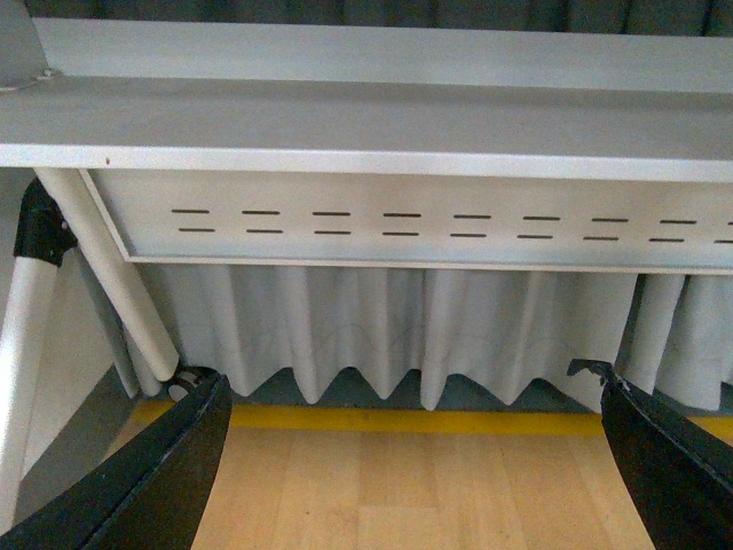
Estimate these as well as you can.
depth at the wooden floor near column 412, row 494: 27.9 in
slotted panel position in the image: column 412, row 224
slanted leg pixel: column 109, row 269
